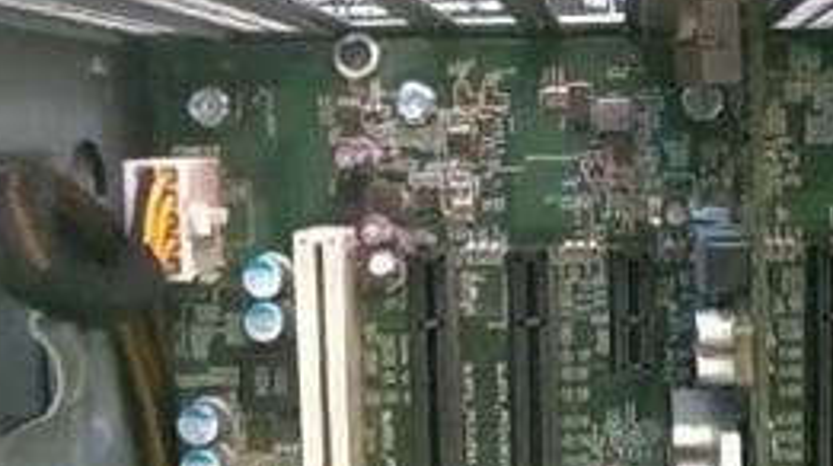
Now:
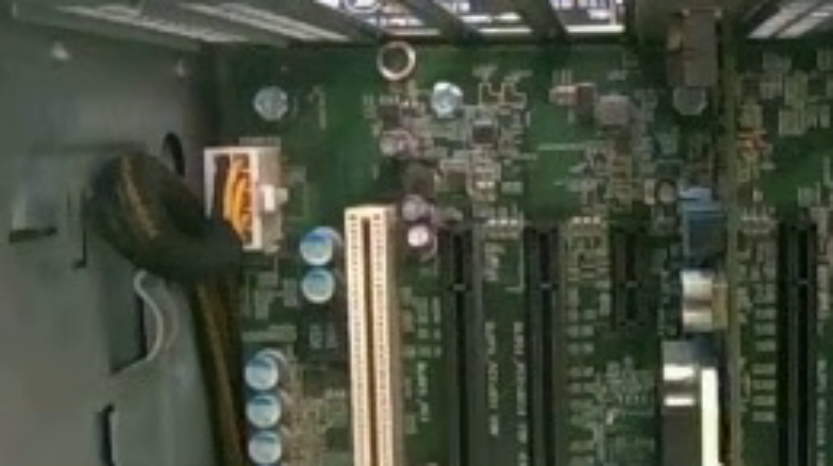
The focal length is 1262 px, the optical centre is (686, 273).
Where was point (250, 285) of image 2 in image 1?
[186, 320]
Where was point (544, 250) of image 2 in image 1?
[531, 279]
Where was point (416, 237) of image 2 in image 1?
[380, 264]
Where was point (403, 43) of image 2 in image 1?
[364, 35]
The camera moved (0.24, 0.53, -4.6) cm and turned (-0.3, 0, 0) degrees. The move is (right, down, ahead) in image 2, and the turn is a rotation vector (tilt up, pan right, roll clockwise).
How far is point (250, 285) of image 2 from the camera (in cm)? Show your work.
In image 1: (186, 320)
Lens distortion: small
Without the rotation = (186, 320) rotated by (0.3, 0, 0) degrees = (186, 313)
Shift in x = 186 - 250 = -64 px
Pixels from centre = 186 - 686 = -500 px
Depth = (focal length * move right - pixels from centre * move ahead) / shift = (1262 * 0.24 - (-500) * (-4.6)) / (-64) = (302.88 - 2300) / (-64) = -1997.12 / (-64) = 31.2 cm
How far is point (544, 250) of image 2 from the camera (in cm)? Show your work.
In image 1: (531, 279)
Lens distortion: small
Without the rotation = (531, 279) rotated by (0.3, 0, 0) degrees = (531, 272)
Shift in y = 272 - 250 = 22 px
Pixels from centre = 272 - 273 = -1 px
Depth = (focal length * move down - pixels from centre * move ahead) / shift = (1262 * 0.53 - (-1) * (-4.6)) / 22 = (668.86 - 4.6) / 22 = 664.26 / 22 = 30.2 cm
